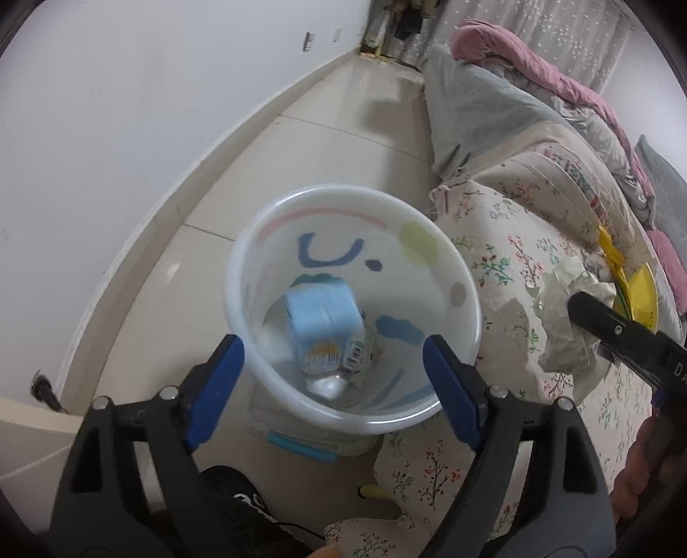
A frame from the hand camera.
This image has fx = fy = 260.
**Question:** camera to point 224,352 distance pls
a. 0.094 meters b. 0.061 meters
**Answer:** a

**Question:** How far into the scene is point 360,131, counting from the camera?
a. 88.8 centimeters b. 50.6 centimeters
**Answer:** a

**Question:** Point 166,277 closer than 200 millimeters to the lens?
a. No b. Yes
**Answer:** a

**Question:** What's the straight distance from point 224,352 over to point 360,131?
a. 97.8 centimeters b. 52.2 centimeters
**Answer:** a

